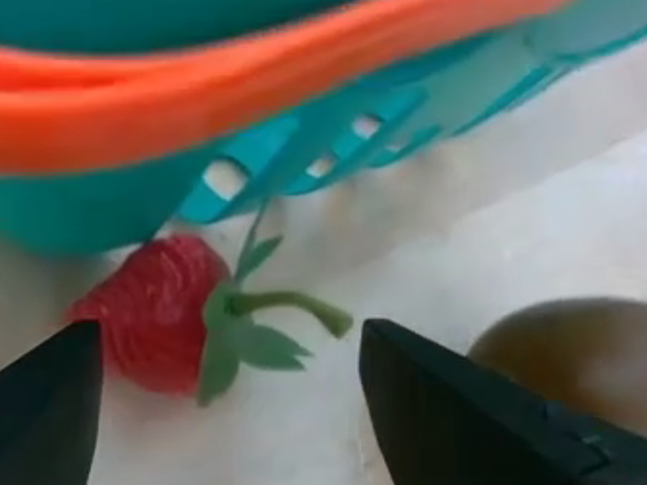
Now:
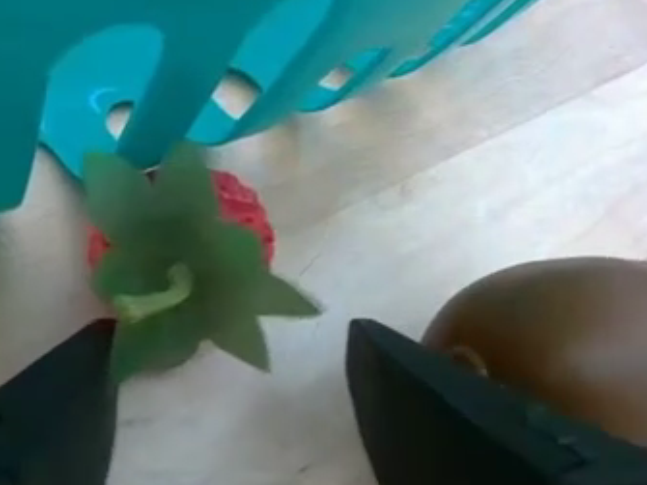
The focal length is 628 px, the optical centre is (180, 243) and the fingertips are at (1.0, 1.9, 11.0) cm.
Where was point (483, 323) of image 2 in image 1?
[515, 348]
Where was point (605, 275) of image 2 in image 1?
[617, 311]
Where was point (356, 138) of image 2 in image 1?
[402, 188]
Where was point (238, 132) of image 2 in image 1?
[316, 187]
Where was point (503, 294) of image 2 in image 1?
[535, 323]
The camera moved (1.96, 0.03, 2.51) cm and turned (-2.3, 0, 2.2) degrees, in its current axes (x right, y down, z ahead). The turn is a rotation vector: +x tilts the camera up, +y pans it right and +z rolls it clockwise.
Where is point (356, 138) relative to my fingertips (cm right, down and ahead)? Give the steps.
Same point in image 1: (402, 188)
Lens distortion: small
Corrected for the turn = (402, 188) rotated by (2.3, 0, -2.2) degrees = (400, 154)
Parallax in x = 400 − 356 = 44 px
Pixels from centre = 400 − 180 = 220 px
Depth = (focal length × move right − pixels from centre × move ahead) ÷ parallax = (628 × 1.96 − 220 × 2.51) ÷ 44 = (1230.88 − 552.2) ÷ 44 = 678.68 ÷ 44 = 15.4 cm
Right of the camera = (x − centre x) × depth ÷ focal length = (356 − 180) × 15.4 ÷ 628 = 4.3 cm
Down from the camera = (y − centre y) × depth ÷ focal length = (138 − 243) × 15.4 ÷ 628 = -2.6 cm
Offset = (right, down, depth) − fingertips = (4.3, -2.6, 15.4) − (1.0, 1.9, 11.0) = (3.3, -4.5, 4.4) cm
Between the fingers? no
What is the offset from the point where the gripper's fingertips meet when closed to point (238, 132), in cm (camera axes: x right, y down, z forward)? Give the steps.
Same point in image 1: (316, 187)
Lens distortion: small
Corrected for the turn = (316, 187) rotated by (2.3, 0, -2.2) degrees = (314, 156)
Parallax in x = 314 − 238 = 76 px
Pixels from centre = 314 − 180 = 134 px
Depth = (focal length × move right − pixels from centre × move ahead) ÷ parallax = (628 × 1.96 − 134 × 2.51) ÷ 76 = (1230.88 − 336.34) ÷ 76 = 894.54 ÷ 76 = 11.8 cm
Right of the camera = (x − centre x) × depth ÷ focal length = (238 − 180) × 11.8 ÷ 628 = 1.1 cm
Down from the camera = (y − centre y) × depth ÷ focal length = (132 − 243) × 11.8 ÷ 628 = -2.1 cm
Offset = (right, down, depth) − fingertips = (1.1, -2.1, 11.8) − (1.0, 1.9, 11.0) = (0.1, -4.0, 0.8) cm
Between the fingers? no
